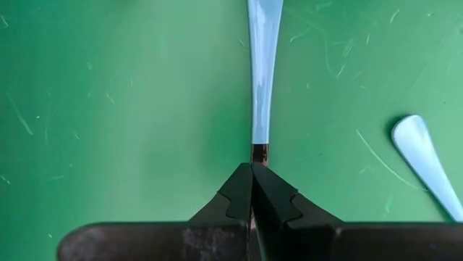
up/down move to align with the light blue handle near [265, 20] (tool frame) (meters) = up 0.069
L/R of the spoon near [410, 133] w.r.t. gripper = right
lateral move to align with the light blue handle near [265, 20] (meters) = right 0.006
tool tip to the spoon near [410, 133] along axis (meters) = 0.024
